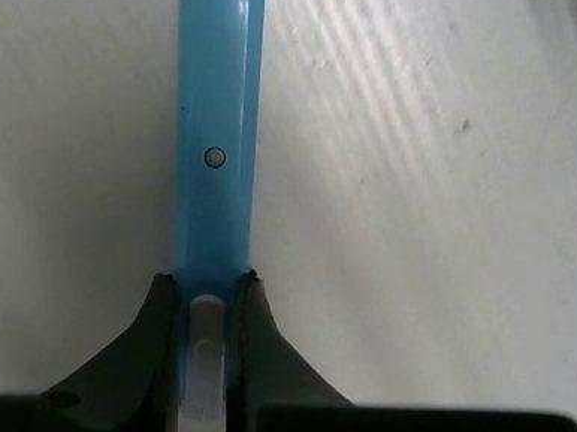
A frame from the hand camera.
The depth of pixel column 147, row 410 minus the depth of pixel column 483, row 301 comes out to -8.5 cm.
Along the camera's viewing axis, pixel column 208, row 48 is 12.4 cm out.
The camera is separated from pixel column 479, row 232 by 15.6 cm.
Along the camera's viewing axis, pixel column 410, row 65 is 14.2 cm out.
